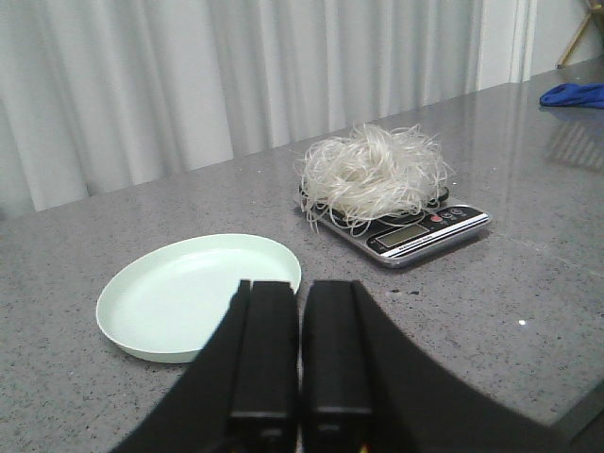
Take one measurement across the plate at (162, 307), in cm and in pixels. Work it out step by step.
True span ≈ 18.0 cm
Edges: (115, 342), (270, 240)
Apparent span = √((270 - 115)² + (342 - 240)²) = 186 px
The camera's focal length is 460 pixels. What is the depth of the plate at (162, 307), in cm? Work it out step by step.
Depth = focal length × true span / apparent span = 460 × 18.0 / 186 = 44.5 cm
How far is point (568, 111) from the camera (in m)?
0.892
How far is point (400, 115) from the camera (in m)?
1.003
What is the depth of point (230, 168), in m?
0.801
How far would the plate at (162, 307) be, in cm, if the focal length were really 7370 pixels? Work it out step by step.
Depth = focal length × true span / apparent span = 7370 × 18.0 / 186 = 713.2 cm
